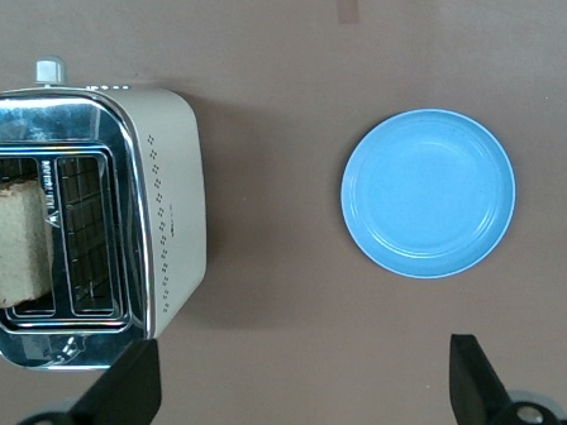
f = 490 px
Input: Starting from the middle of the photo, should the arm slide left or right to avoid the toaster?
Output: right
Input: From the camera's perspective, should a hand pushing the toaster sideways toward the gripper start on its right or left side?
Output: left
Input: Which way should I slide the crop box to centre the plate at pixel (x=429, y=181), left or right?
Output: right
